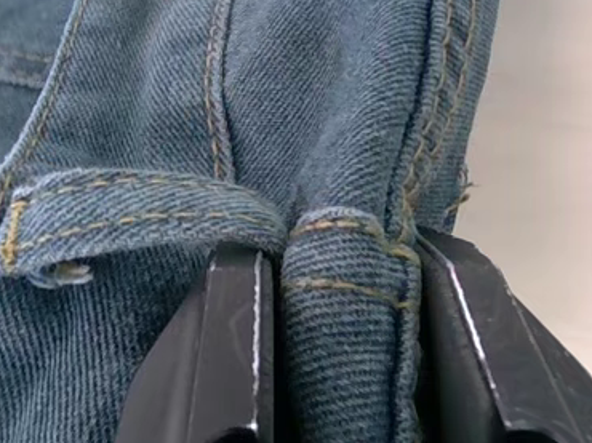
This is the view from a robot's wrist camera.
[INFO] additional distance the spot at pixel (x=44, y=133) beyond the waistband at (x=335, y=370): 4.4 cm.
[INFO] the spot at pixel (x=455, y=53) depth estimate: 9.5 cm.
[INFO] the spot at pixel (x=157, y=192) depth value: 8.8 cm.
[INFO] further back: the spot at pixel (x=380, y=360) or the spot at pixel (x=60, y=72): The spot at pixel (x=60, y=72).
[INFO] viewer distance to the spot at pixel (x=103, y=207): 8.5 cm.
[INFO] the spot at pixel (x=463, y=115) depth: 9.7 cm.
